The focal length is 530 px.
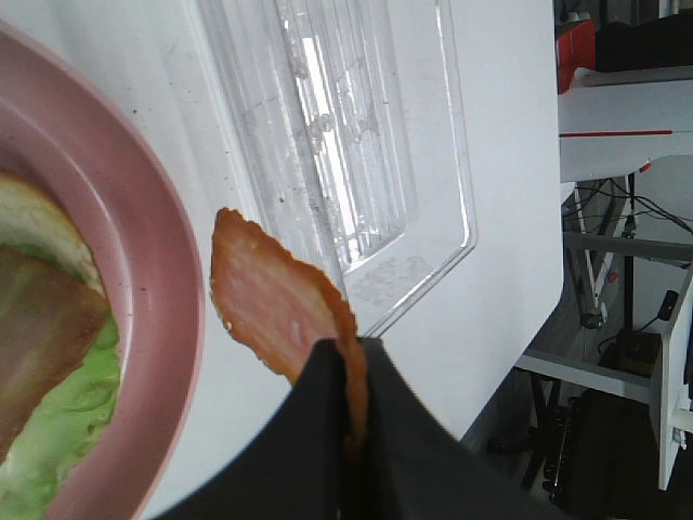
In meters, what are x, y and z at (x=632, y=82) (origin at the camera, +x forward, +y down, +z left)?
(1.553, -0.441, -0.830)

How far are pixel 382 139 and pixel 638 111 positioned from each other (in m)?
1.489

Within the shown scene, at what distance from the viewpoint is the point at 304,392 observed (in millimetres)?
92

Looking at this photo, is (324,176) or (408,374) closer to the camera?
(324,176)

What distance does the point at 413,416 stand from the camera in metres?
0.084

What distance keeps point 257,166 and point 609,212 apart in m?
3.381

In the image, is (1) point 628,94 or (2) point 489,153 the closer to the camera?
(2) point 489,153

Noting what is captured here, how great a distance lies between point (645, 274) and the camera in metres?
3.465

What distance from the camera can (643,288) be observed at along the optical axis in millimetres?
3495

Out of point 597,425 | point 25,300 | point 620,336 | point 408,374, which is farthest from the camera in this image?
point 620,336

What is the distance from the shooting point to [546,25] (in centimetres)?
54.7

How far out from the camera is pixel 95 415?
19.0 centimetres

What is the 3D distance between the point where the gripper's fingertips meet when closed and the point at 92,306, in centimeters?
10.0

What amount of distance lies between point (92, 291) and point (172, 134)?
0.278ft

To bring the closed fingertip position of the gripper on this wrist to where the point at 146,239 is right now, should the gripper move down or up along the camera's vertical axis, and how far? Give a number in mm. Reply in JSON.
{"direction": "up", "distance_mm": 30}

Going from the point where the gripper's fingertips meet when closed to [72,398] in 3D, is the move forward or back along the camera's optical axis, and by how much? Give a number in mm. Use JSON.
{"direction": "forward", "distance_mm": 59}

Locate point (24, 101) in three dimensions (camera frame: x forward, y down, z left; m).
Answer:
(0.176, -0.044, 0.104)

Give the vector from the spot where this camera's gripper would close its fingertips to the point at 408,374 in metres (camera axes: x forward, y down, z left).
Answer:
(0.285, 0.073, -0.049)

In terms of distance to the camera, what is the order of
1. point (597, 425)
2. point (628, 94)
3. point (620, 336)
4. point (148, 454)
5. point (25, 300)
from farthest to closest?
point (620, 336) → point (597, 425) → point (628, 94) → point (148, 454) → point (25, 300)

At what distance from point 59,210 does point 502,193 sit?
408mm

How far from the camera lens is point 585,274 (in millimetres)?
3117

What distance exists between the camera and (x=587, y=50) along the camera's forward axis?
6.216ft

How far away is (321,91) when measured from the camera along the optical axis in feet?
0.988

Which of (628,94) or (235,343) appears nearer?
(235,343)

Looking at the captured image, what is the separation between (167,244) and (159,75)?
0.074 meters

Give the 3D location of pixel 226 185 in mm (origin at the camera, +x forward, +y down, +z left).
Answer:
(258, -24, 57)

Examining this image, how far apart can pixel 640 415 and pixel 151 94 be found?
2246 mm
